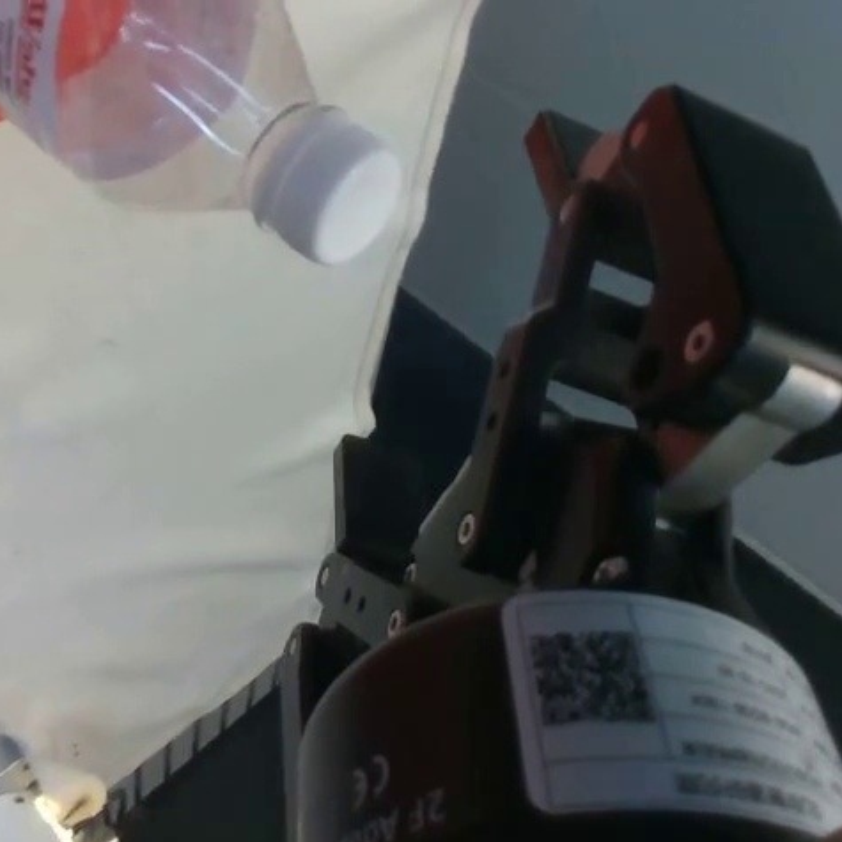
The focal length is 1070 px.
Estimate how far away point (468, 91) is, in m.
1.50
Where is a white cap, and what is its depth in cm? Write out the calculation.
Pixel: (327, 190)
Edges: (291, 244), (369, 132)
Apparent span = sqrt((369 - 291)^2 + (244 - 132)^2) = 136 px
True span ≈ 3.0 cm
Depth = focal length * true span / apparent span = 1070 * 3.0 / 136 = 23.6 cm
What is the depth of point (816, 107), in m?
1.10
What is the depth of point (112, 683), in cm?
90.4
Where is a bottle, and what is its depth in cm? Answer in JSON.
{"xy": [178, 105], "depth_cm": 24.9}
